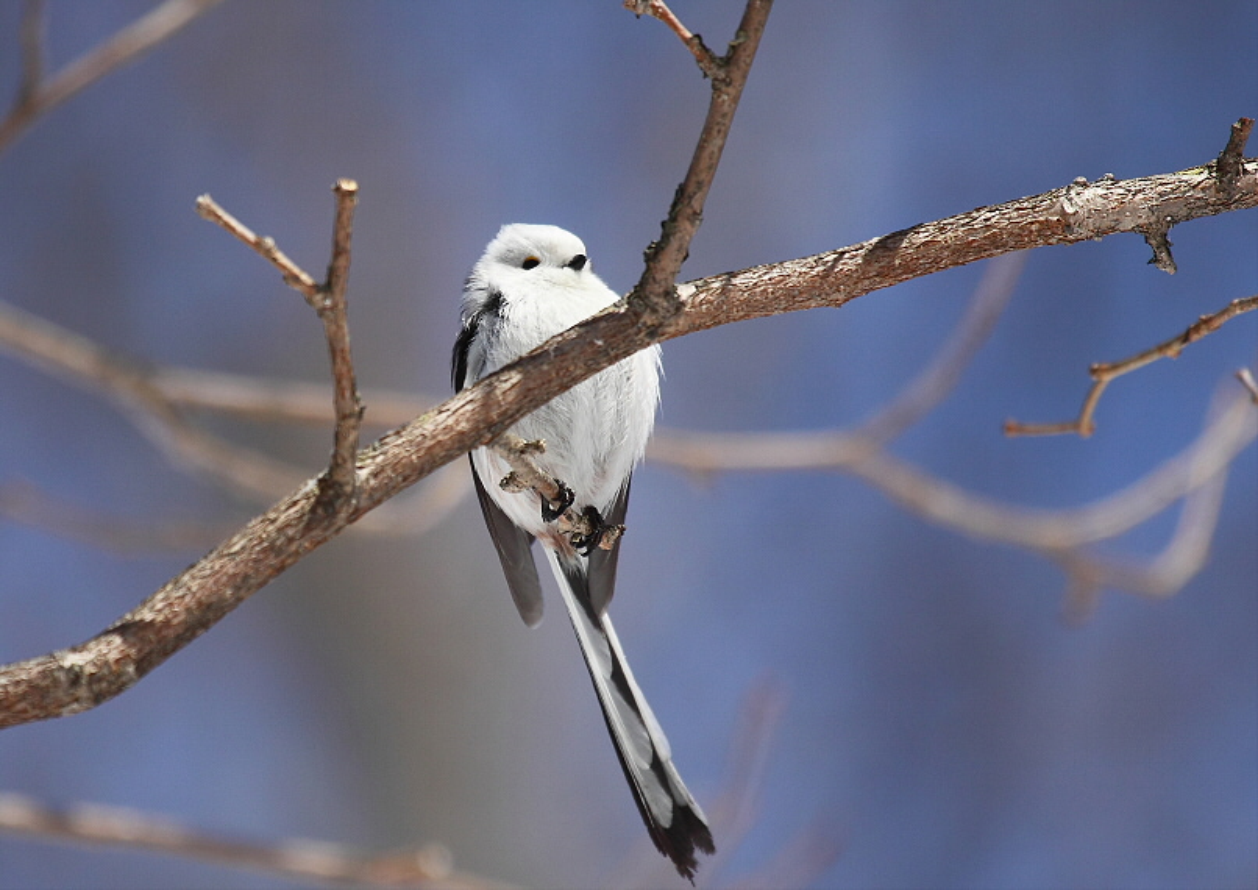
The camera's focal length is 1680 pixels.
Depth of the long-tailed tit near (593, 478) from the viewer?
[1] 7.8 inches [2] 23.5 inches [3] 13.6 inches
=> [3] 13.6 inches
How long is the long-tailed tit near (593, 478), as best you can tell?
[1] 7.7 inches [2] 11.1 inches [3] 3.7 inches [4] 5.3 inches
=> [4] 5.3 inches
